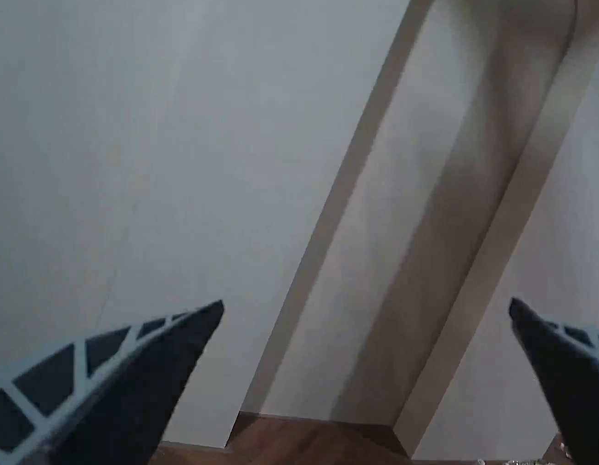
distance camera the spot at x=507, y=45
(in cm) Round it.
152 centimetres

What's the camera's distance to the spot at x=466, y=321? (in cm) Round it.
175 centimetres

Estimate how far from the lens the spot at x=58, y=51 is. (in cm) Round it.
122 centimetres

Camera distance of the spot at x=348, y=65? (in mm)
1226 millimetres

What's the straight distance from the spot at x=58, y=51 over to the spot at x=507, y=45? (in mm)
1506 millimetres

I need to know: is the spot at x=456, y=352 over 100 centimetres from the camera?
Yep

